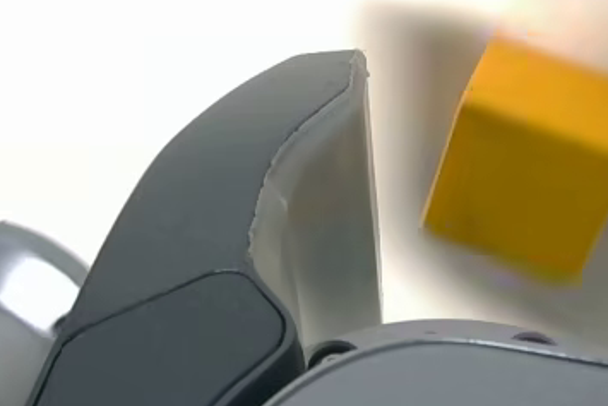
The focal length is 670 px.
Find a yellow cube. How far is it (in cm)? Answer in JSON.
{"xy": [531, 155], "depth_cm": 14.9}
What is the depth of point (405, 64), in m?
0.19
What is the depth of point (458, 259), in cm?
22.0
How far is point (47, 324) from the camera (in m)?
0.28
